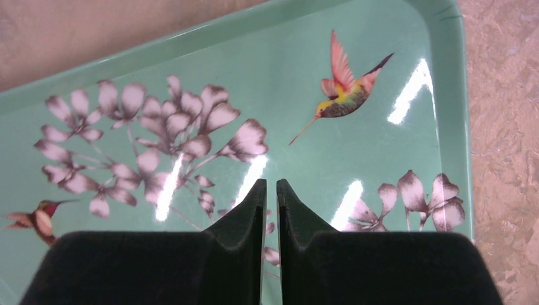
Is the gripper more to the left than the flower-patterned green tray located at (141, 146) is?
no
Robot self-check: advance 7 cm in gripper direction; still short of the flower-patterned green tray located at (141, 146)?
no
